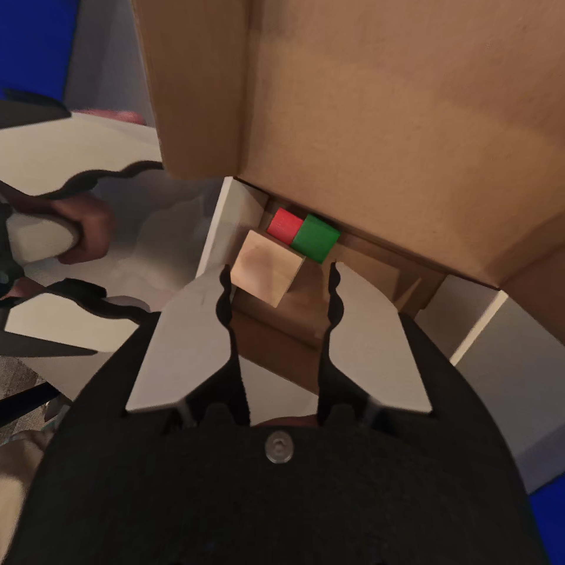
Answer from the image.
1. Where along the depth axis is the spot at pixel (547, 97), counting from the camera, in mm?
75
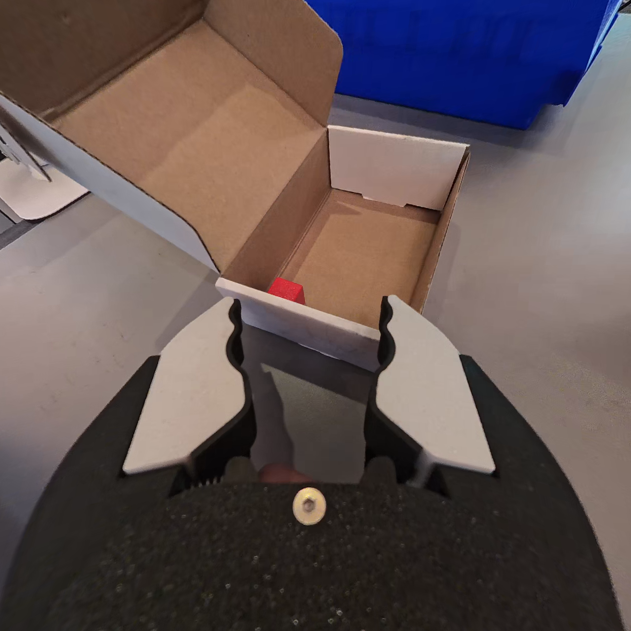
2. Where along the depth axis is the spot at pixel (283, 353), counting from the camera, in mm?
182
